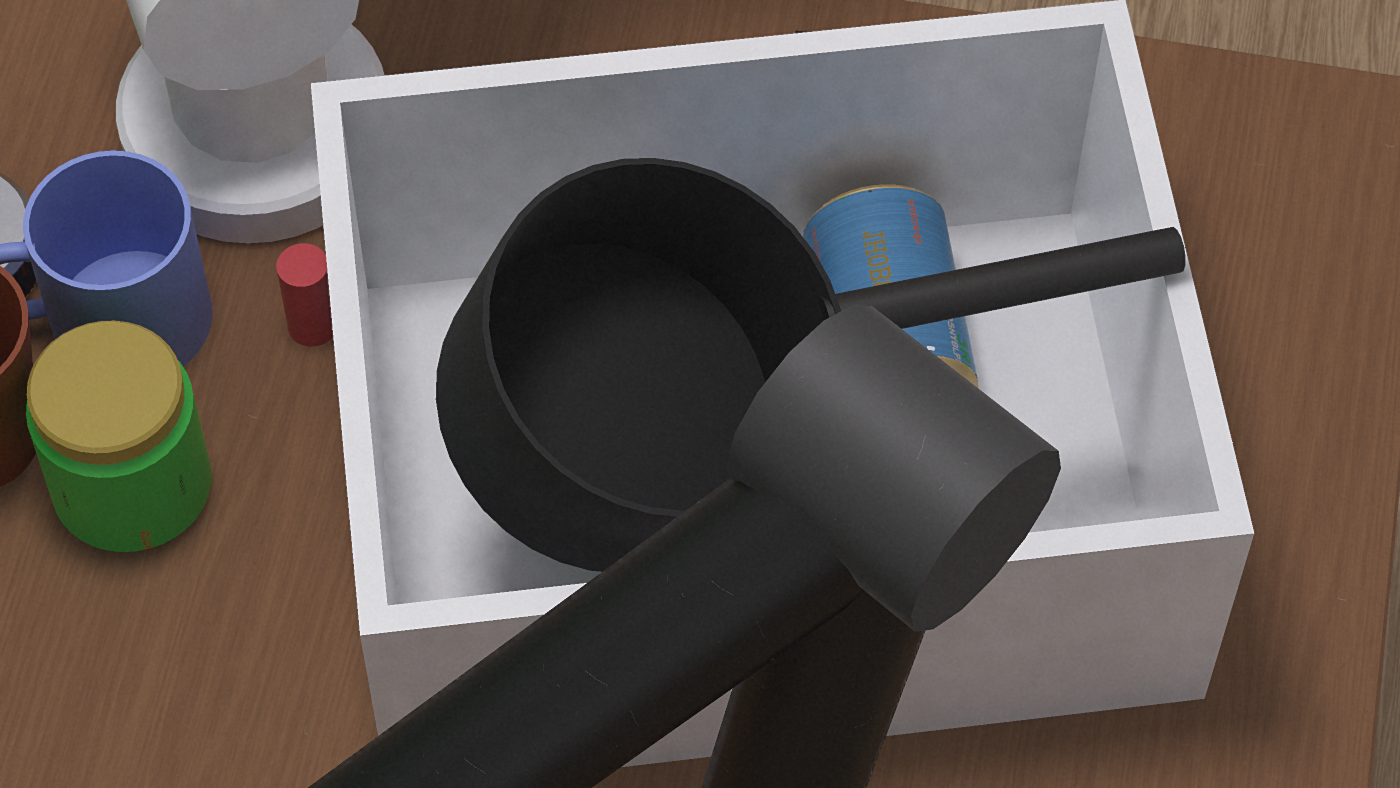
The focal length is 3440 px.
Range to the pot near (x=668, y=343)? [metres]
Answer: 1.63m, roughly.
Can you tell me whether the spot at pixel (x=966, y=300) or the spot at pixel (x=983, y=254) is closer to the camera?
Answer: That would be the spot at pixel (x=966, y=300).
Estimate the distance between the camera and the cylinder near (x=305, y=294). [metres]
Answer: Depth: 1.74m.
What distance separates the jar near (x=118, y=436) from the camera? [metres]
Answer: It's about 1.64m away.
